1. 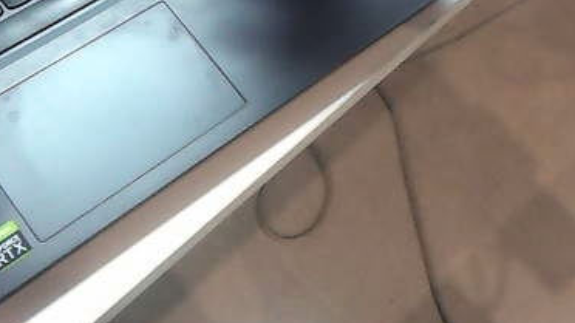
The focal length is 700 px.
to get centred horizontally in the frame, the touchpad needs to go right.
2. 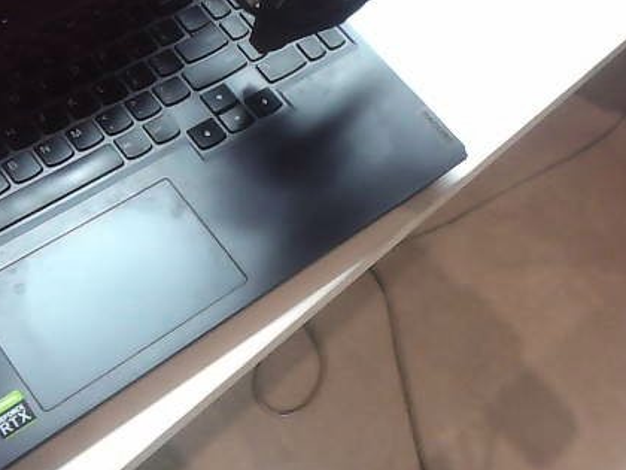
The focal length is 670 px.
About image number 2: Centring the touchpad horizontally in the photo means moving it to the right.
